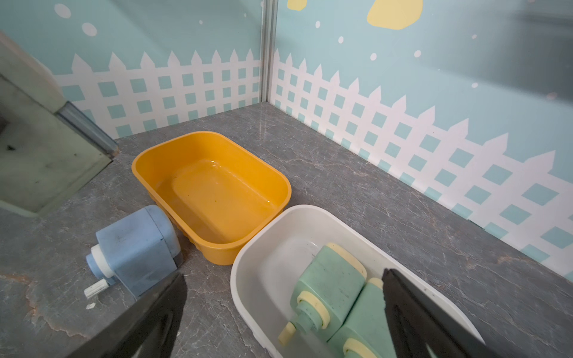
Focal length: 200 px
Along the gripper's pointing direction, would the yellow box at pixel (218,190) lie beyond a 500 mm advance? -> no
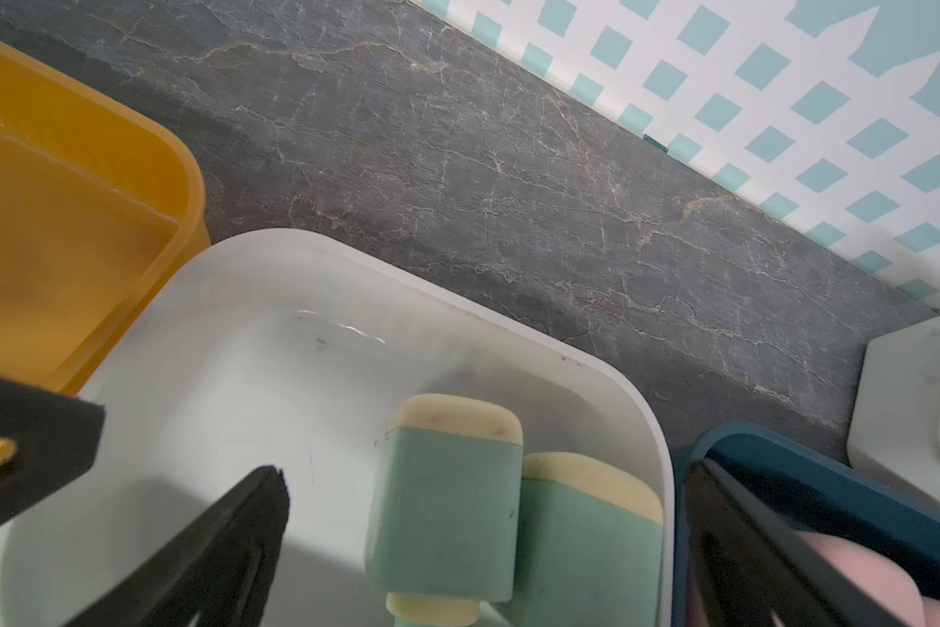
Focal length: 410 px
Along the gripper's pointing direction, would the yellow tray at pixel (55,190) lie beyond a 74 mm advance? -> yes
